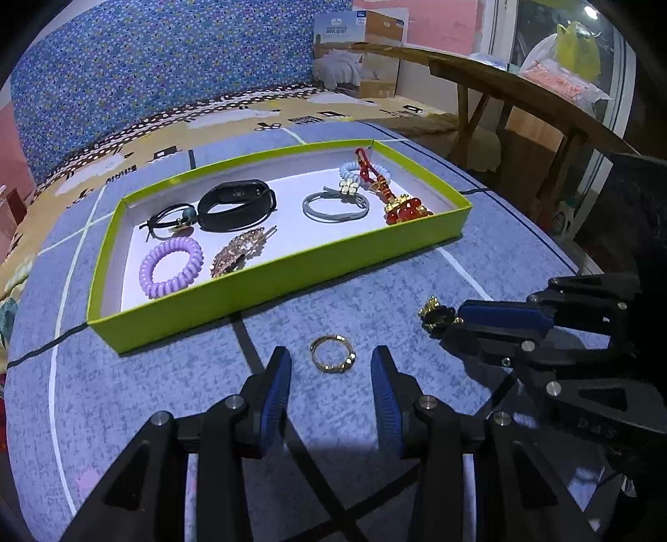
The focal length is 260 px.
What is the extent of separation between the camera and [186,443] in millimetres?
62

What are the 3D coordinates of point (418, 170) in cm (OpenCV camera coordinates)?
(8.7, -11.4, 22.3)

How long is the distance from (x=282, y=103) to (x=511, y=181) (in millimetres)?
1106

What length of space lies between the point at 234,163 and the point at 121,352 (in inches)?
7.55

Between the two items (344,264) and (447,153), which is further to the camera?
(447,153)

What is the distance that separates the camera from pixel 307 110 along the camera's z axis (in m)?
0.77

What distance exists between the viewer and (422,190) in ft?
0.74

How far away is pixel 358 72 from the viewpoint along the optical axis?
0.92 meters

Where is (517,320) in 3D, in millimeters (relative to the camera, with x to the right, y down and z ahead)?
(104, 19, 115)

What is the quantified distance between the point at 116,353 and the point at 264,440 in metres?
0.12

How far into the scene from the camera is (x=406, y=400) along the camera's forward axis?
79 millimetres

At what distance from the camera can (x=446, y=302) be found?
15.6cm

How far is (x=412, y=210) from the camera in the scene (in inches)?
7.53

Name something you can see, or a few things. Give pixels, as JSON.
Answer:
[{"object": "wooden bench", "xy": [520, 92]}, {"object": "quilt box", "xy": [358, 58]}, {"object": "gold ring", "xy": [332, 353]}]

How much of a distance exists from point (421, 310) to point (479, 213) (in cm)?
16.3

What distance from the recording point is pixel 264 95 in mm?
984

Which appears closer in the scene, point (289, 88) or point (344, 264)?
point (344, 264)

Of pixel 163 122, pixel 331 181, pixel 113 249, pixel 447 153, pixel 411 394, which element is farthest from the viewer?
pixel 163 122
